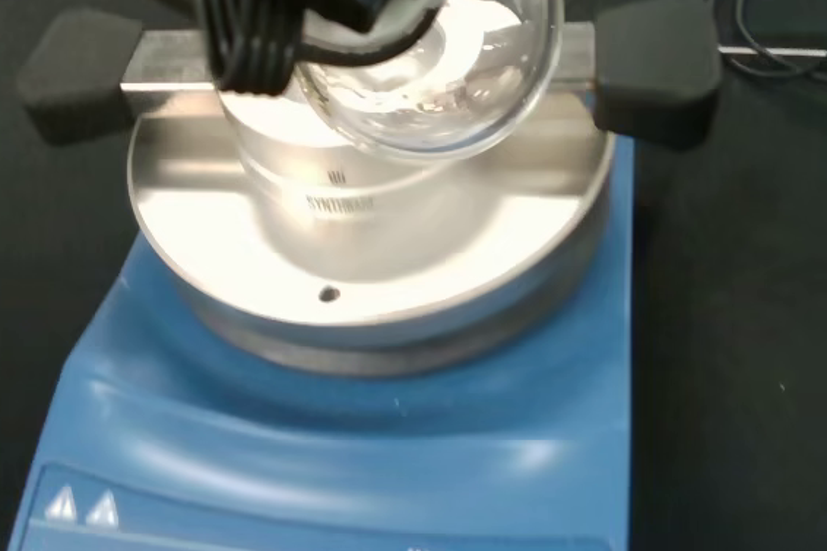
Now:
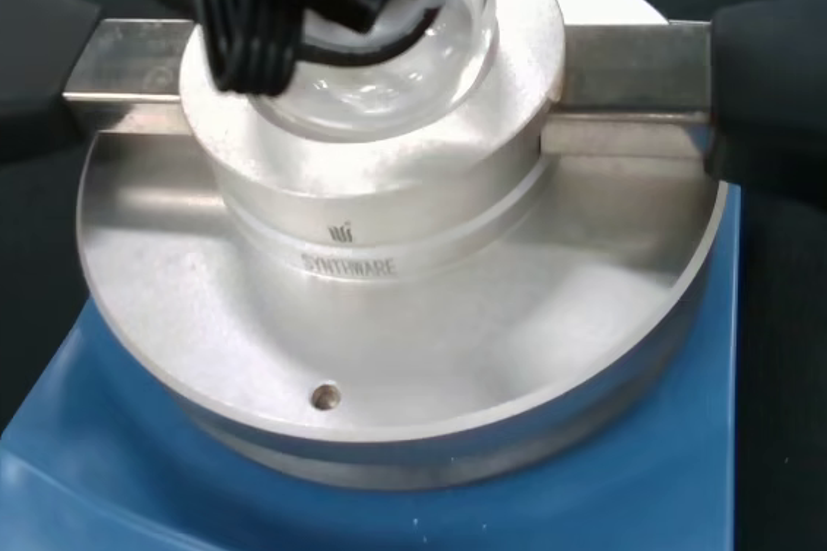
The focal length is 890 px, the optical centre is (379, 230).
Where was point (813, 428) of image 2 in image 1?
[701, 350]
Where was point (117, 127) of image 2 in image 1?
[160, 112]
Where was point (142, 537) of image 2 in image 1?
[185, 420]
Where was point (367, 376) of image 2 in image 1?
[358, 280]
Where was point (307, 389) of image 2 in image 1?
[314, 290]
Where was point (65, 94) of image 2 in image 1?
[122, 85]
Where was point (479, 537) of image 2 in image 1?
[444, 405]
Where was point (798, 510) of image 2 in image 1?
[690, 410]
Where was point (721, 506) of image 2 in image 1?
[619, 373]
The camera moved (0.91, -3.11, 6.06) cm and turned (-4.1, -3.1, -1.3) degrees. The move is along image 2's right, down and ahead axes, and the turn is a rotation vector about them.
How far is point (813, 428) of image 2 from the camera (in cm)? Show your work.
Match in image 1: (701, 350)
Lens distortion: small
With the camera's turn undone = (701, 350) rotated by (4.1, 3.1, 1.3) degrees = (752, 295)
Shift in y = 295 - 428 = -133 px
Pixels from centre = 295 - 230 = 65 px
Depth = (focal length · move down - pixels from centre · move ahead) / shift = (890 · (-3.11) - 65 · 6.06) / (-133) = (-2767.9 - 393.9) / (-133) = -3161.8 / (-133) = 23.8 cm
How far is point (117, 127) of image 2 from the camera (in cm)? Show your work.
Match in image 1: (160, 112)
Lens distortion: small
With the camera's turn undone = (160, 112) rotated by (4.1, 3.1, 1.3) degrees = (212, 44)
Shift in x = 212 - 117 = 95 px
Pixels from centre = 212 - 379 = -167 px
Depth = (focal length · move right - pixels from centre · move ahead) / shift = (890 · 0.91 - (-167) · 6.06) / 95 = (809.9 - (-1012.02)) / 95 = 1821.92 / 95 = 19.2 cm
